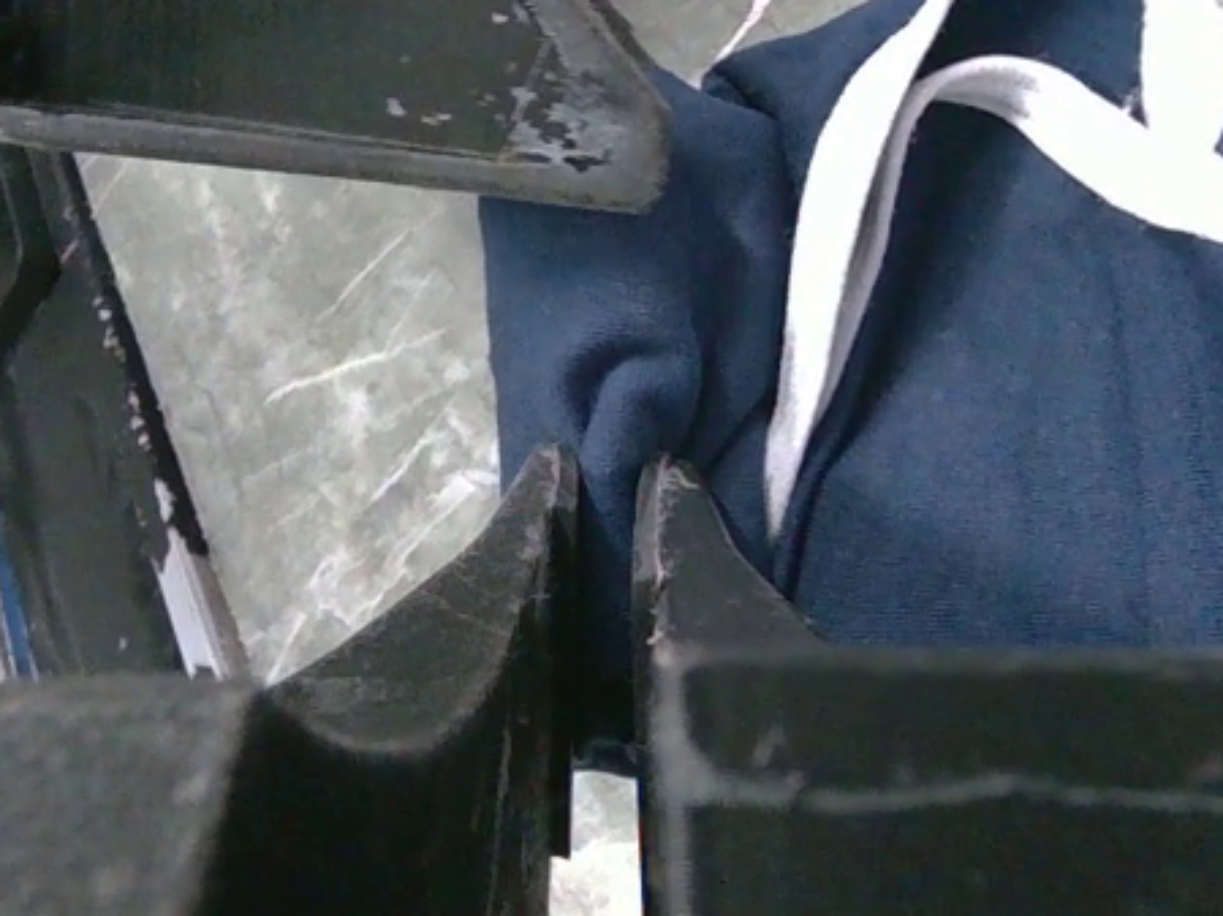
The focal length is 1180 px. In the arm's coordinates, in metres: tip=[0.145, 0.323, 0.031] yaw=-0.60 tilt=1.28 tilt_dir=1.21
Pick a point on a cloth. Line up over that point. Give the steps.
Cloth: at (1012, 381)
Where the gripper would land: (730, 506)
Error right in the picture ≈ 0.045 m
Error up in the picture ≈ 0.007 m
Picture right, in the arm's axes = (cos(yaw), sin(yaw)) = (cos(-0.60), sin(-0.60)) = (0.825, -0.565)
Picture up, in the arm's axes = (-sin(yaw), cos(yaw)) = (0.565, 0.825)
Move = error right × picture right + error up × picture up = 0.045 × (0.825, -0.565) + 0.007 × (0.565, 0.825) = (0.041, -0.020) m
Target = tip + move = (0.145, 0.323) + (0.041, -0.020) = (0.186, 0.303) m
Length of the move = √(0.041² + (-0.020)²) = 0.046 m
Lined up to begin with (within 0.02 m)? 0.046 ≥ 0.02, so no
